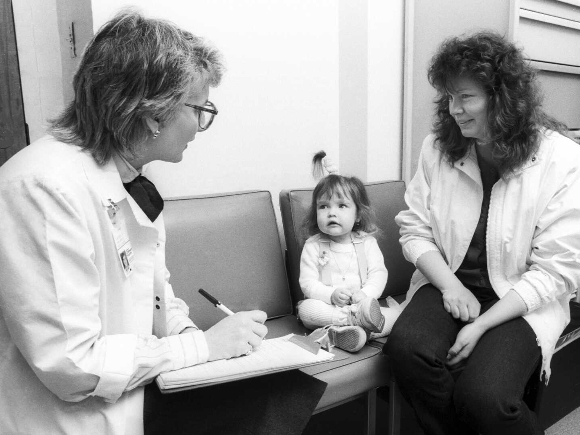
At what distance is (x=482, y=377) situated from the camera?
138 cm

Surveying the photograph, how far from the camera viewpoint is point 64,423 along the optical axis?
0.94 meters

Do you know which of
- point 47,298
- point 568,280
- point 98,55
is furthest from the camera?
point 568,280

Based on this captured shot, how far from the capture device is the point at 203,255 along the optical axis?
6.03 ft

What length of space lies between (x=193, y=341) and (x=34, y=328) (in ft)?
1.08

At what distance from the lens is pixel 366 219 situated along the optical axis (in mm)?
2021

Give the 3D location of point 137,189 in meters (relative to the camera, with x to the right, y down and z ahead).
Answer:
(-0.36, -0.07, 1.16)

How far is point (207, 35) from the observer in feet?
6.65

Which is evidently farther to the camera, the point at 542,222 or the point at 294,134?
the point at 294,134

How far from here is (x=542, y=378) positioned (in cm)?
164

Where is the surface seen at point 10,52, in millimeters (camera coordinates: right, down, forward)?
(-1007, -597, 1767)

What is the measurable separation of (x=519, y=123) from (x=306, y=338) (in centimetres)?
98

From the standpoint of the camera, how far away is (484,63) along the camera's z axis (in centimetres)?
155

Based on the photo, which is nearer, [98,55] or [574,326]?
[98,55]

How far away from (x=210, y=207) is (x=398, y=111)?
52.5 inches

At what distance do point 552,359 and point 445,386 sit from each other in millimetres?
593

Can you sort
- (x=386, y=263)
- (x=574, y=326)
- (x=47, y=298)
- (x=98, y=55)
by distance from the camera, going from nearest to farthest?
(x=47, y=298)
(x=98, y=55)
(x=574, y=326)
(x=386, y=263)

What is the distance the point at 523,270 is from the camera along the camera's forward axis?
1.63m

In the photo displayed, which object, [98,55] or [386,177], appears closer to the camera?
[98,55]

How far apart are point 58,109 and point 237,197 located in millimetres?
778

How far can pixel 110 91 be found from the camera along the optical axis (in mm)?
1018

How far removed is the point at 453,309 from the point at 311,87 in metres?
1.30

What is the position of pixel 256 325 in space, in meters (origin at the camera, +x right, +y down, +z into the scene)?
(-0.08, 0.26, 1.16)
